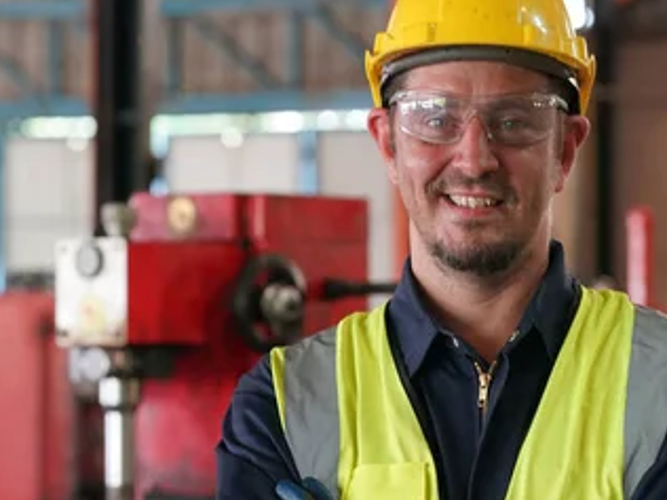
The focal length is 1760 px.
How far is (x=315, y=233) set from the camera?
13.5ft

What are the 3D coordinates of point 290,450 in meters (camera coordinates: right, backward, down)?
(-0.05, -1.96, 0.22)

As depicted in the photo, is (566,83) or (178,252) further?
(178,252)

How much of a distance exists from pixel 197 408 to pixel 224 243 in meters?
0.37

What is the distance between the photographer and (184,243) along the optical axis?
384 centimetres

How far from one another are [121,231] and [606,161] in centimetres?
764

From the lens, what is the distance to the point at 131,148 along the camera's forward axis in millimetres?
5243

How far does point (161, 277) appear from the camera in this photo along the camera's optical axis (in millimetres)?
3727

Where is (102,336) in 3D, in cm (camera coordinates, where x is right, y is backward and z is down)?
(-48, -369, 18)

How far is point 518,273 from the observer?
1999 mm

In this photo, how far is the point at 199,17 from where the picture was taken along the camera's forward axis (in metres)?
11.8

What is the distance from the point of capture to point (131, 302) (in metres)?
3.68

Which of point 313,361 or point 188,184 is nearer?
point 313,361

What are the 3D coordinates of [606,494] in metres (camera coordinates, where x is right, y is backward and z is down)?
(0.29, -1.86, 0.26)

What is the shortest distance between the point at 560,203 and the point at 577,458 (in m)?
8.39

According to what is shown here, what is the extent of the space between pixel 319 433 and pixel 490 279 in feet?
0.85

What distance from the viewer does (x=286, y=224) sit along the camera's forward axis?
4050 millimetres

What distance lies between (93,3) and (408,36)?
3.43 meters

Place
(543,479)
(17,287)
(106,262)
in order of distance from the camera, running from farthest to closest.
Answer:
1. (17,287)
2. (106,262)
3. (543,479)

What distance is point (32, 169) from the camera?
38.6 ft

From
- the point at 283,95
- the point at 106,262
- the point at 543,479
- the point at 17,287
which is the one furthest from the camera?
the point at 283,95

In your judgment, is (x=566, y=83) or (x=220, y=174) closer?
(x=566, y=83)

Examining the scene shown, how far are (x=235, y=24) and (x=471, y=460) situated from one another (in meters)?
10.0
